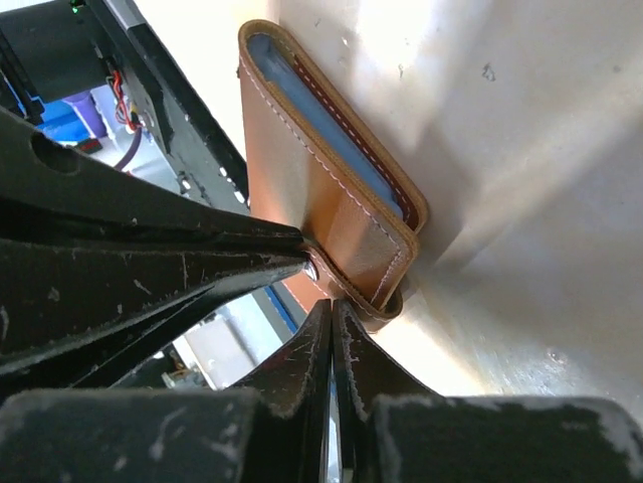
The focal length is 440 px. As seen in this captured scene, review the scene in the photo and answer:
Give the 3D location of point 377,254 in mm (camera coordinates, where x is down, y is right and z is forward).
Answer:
(3, 14, 111)

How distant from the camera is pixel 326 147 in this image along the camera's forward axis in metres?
0.108

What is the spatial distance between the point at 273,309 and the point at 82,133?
32.11 inches

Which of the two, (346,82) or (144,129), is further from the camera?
(144,129)

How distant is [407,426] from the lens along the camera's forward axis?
32 millimetres

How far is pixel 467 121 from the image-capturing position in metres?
0.081

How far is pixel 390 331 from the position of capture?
0.164 meters

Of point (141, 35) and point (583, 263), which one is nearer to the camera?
point (583, 263)

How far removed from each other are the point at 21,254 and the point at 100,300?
1.6 cm

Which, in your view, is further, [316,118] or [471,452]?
[316,118]

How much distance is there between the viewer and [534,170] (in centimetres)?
7.3

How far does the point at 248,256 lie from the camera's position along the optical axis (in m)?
0.121

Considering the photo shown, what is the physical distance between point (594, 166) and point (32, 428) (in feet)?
0.244

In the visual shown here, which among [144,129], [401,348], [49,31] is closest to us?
[401,348]

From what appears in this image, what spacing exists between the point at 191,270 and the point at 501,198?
70mm

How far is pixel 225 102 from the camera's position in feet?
0.651

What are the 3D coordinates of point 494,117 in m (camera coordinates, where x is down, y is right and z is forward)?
(-0.022, 0.031, 0.075)

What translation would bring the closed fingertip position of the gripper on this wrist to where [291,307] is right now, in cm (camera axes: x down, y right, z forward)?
(2.0, -2.2, 12.8)

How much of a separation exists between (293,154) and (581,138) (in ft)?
0.241

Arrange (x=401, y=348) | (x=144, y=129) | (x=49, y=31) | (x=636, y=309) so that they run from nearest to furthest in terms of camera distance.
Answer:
1. (x=636, y=309)
2. (x=401, y=348)
3. (x=49, y=31)
4. (x=144, y=129)

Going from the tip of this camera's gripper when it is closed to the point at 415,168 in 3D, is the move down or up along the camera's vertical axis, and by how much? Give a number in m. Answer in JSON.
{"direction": "up", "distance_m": 0.039}

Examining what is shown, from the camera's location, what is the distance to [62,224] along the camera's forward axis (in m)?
0.082

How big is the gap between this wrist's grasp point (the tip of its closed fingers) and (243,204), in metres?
0.128

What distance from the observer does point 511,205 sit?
81 mm

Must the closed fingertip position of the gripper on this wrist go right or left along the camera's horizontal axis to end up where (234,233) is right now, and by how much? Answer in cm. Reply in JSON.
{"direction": "left", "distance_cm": 2.7}

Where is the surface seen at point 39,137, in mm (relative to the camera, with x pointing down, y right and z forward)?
(-19, -52, 82)

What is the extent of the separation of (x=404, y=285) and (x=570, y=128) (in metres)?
0.078
